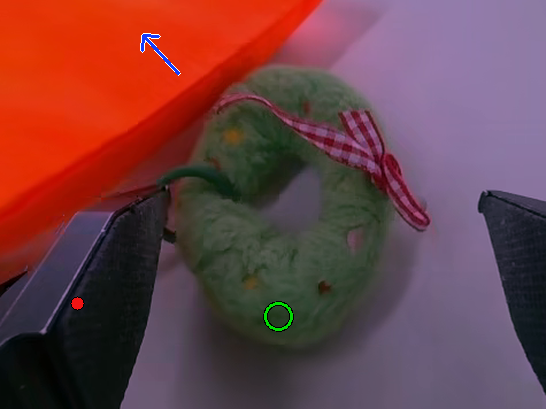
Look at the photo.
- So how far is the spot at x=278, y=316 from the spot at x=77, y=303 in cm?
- 5.2 cm.
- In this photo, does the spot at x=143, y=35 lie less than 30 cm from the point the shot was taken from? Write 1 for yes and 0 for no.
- 1
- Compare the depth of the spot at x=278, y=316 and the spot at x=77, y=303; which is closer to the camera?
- The spot at x=77, y=303.
